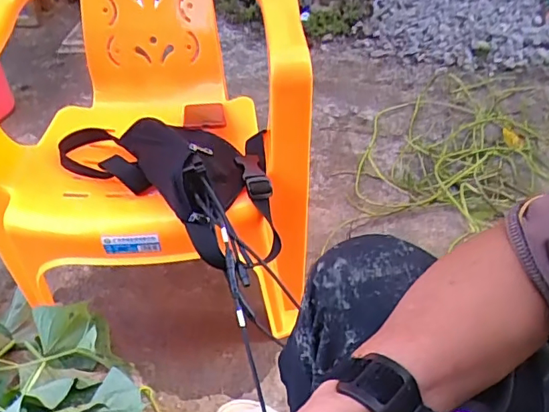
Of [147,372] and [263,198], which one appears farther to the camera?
[147,372]

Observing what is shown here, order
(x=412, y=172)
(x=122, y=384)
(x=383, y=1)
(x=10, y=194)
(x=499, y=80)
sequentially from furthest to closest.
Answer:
(x=383, y=1) > (x=499, y=80) > (x=412, y=172) > (x=10, y=194) > (x=122, y=384)

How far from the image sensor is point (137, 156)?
81.1 cm

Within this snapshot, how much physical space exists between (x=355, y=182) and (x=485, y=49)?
0.742m

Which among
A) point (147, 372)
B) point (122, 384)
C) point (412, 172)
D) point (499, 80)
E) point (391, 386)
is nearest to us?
point (391, 386)

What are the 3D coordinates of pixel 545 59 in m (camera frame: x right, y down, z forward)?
(0.837, -0.451, 1.593)

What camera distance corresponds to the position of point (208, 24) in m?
1.091

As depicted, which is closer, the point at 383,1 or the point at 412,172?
the point at 412,172

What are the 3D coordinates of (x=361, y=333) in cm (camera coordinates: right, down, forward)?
(6.7, 9.8, 39.8)

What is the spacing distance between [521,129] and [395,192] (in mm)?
414

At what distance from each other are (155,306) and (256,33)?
1.146 meters

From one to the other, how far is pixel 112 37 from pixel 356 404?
869 mm

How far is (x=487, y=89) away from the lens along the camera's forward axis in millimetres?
1495

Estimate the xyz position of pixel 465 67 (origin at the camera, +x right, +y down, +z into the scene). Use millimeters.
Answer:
(578, -420, 1563)

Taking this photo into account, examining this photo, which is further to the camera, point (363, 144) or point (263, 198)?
point (363, 144)

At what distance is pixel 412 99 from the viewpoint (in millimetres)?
1474

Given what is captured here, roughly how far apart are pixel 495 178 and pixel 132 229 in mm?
855

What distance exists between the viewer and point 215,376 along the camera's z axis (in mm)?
909

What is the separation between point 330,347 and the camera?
1.349 ft

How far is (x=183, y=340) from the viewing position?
38.35 inches

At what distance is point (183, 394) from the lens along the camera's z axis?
2.914ft

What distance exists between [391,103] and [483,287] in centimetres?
117.1

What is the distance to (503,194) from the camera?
3.846 ft
